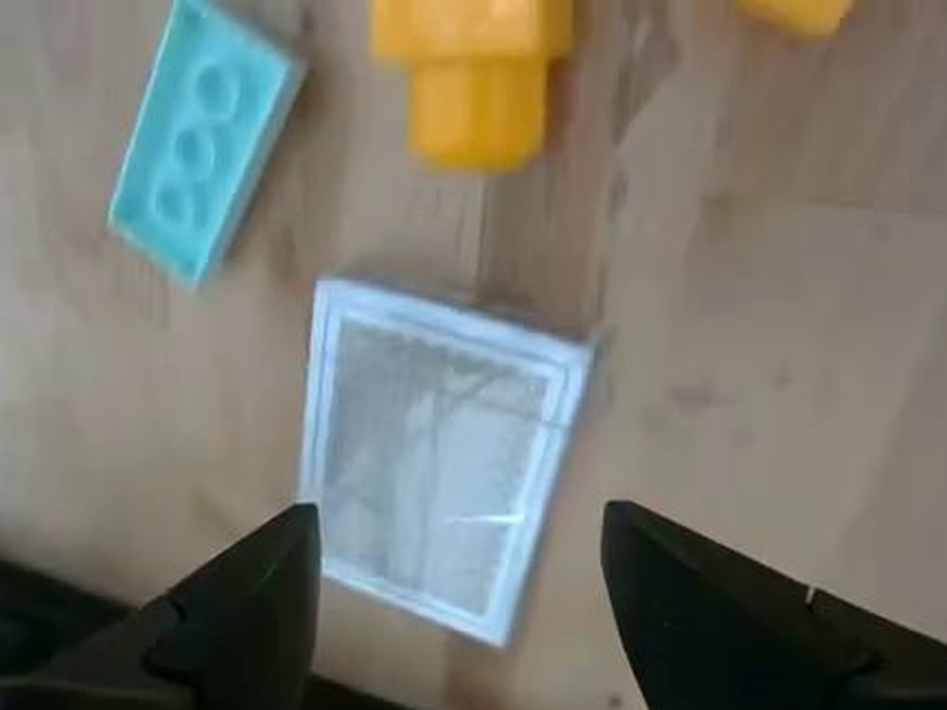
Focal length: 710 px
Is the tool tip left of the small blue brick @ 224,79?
no

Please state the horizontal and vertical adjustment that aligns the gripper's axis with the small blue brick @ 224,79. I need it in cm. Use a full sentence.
The alignment correction needed for the small blue brick @ 224,79 in the gripper's own frame is 5.3cm left and 7.1cm up.

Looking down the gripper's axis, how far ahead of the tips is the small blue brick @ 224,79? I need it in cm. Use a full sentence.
The approach-axis offset between the TCP and the small blue brick @ 224,79 is 10.4cm.

